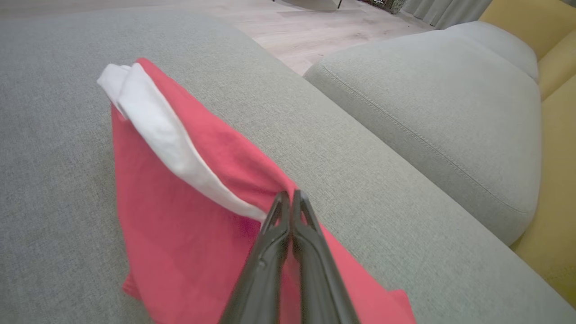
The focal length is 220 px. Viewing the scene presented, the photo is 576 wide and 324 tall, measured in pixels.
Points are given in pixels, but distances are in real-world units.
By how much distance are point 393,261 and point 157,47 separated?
39.4 centimetres

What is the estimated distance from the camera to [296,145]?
0.247 meters

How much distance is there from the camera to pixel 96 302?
13.0 centimetres

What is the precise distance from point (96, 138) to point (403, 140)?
1.524ft

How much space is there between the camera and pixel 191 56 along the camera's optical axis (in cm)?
31.0

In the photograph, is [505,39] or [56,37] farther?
[505,39]

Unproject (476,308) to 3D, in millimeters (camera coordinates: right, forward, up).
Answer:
(161, 183, -110)

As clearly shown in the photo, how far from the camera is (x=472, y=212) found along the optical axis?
394 mm

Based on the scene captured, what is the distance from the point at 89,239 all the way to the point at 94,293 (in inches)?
1.47

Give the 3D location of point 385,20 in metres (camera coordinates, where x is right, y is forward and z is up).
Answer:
(1.012, 2.253, 1.659)

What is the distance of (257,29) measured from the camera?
1.318 metres

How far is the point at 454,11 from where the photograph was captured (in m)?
2.543

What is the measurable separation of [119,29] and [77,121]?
0.717 feet

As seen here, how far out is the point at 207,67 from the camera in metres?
0.299

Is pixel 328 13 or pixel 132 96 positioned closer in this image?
pixel 132 96

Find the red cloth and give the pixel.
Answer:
(180, 193)

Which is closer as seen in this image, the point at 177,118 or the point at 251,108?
the point at 177,118

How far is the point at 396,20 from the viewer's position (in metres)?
2.374
